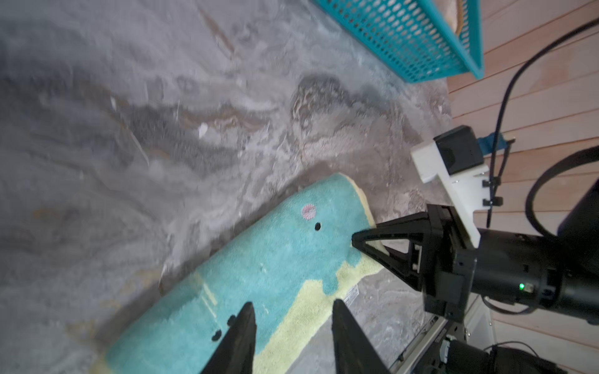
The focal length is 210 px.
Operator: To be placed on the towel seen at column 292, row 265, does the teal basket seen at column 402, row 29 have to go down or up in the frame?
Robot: Down.
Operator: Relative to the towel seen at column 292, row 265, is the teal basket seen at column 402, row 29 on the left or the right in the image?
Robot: Right.
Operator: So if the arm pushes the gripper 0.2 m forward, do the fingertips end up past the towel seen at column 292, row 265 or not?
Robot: Yes.
